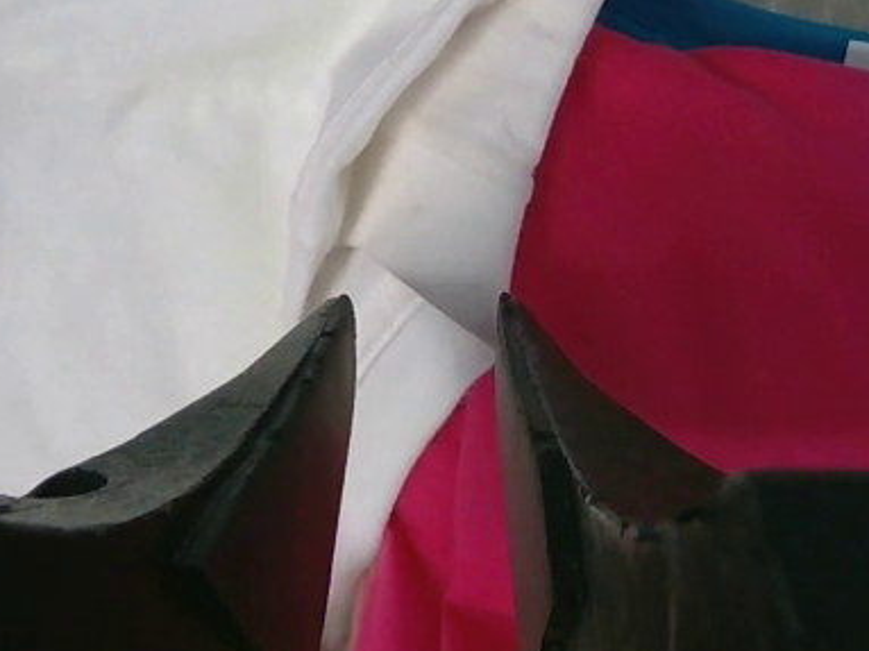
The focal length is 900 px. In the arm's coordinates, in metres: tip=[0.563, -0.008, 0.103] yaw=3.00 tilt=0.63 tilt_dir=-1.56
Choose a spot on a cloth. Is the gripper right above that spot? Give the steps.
Cloth: at (815, 264)
Spot straight below the gripper: (437, 283)
Offset right in the image ≈ 0.067 m
Offset up in the image ≈ 0.007 m
Image right, in the arm's axes = (cos(yaw), sin(yaw)) = (cos(3.00), sin(3.00)) = (-0.990, 0.141)
Image up, in the arm's axes = (-sin(yaw), cos(yaw)) = (-0.141, -0.990)
Move = offset right * image right + offset up * image up = 0.067 * (-0.990, 0.141) + 0.007 * (-0.141, -0.990) = (-0.067, 0.003) m
New position = tip + move = (0.563, -0.008) + (-0.067, 0.003) = (0.496, -0.005) m
Distance to move = sqrt((-0.067)^2 + 0.003^2) = 0.067 m
Lined up (within 0.02 m)? 0.067 >= 0.02, so no
